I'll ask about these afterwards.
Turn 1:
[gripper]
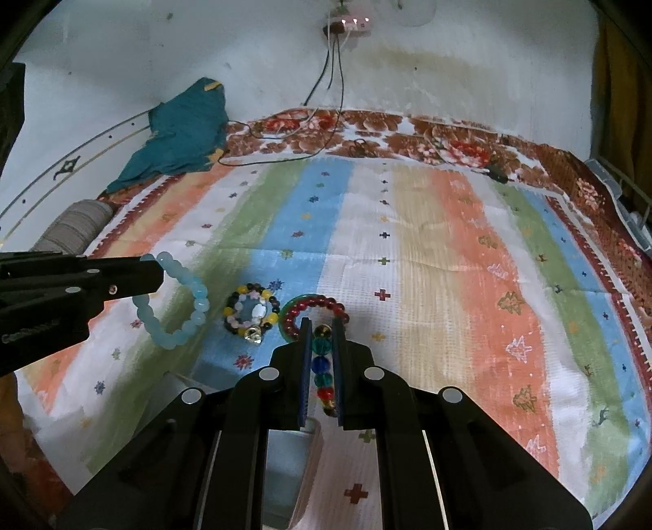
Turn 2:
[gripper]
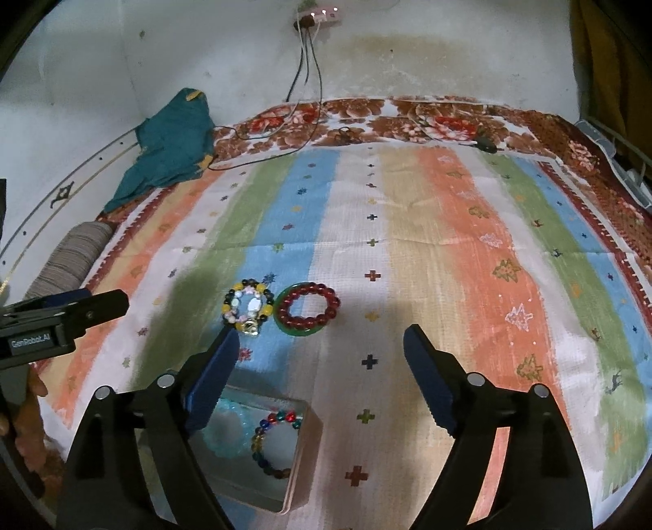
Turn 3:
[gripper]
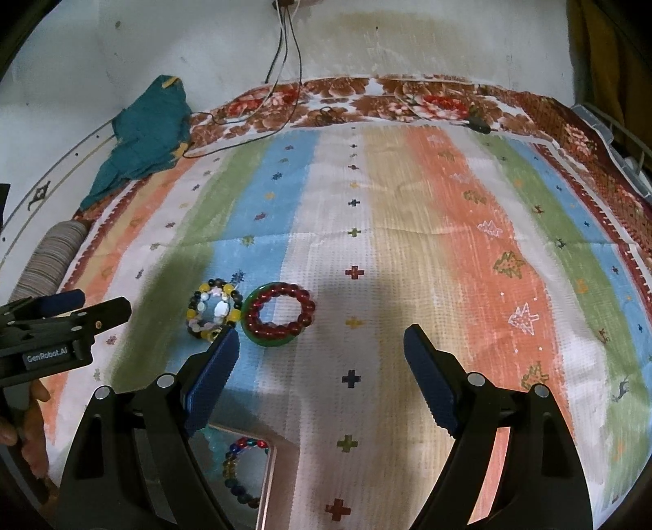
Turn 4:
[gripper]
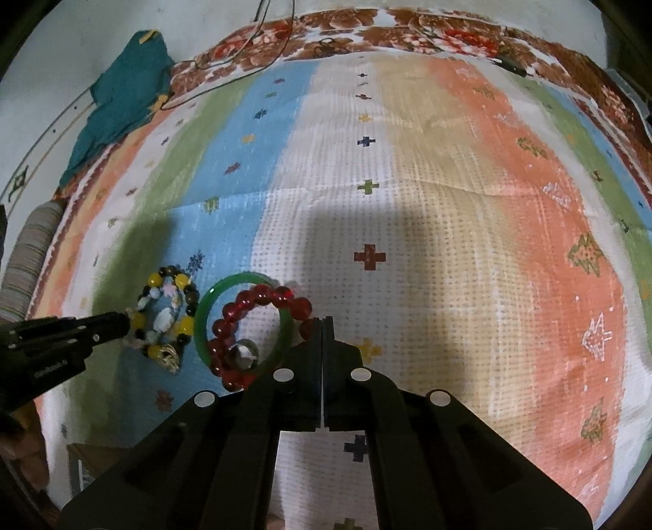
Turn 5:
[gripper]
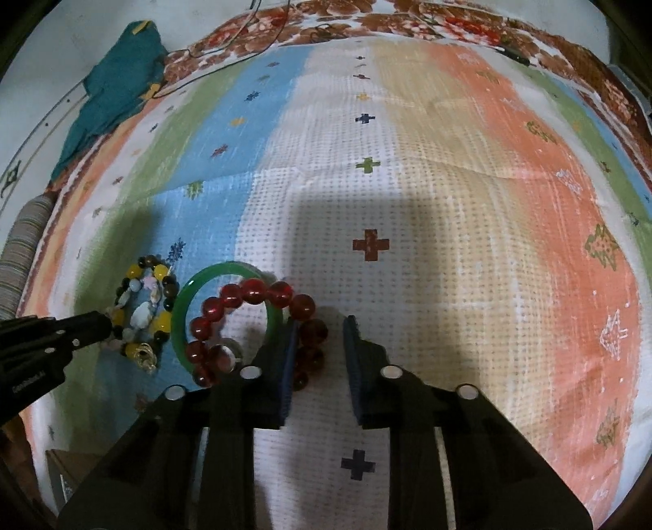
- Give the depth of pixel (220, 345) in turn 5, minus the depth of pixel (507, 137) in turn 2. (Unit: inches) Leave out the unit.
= -17.4
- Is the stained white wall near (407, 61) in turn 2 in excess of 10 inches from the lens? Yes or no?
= Yes.
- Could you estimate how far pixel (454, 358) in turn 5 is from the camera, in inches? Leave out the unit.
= 4.1
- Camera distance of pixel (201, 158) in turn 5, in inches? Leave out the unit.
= 8.4
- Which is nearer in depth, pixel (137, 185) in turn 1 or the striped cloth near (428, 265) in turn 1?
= striped cloth near (428, 265) in turn 1
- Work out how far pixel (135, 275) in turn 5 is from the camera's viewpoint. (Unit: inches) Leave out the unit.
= 6.4
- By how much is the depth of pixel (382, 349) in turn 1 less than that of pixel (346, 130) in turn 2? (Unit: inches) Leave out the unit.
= 17.9
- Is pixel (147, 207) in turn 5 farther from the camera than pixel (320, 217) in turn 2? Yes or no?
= No.
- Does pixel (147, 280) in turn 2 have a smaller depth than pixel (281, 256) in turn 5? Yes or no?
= No.
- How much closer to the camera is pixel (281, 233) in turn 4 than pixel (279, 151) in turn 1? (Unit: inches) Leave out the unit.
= 21.2
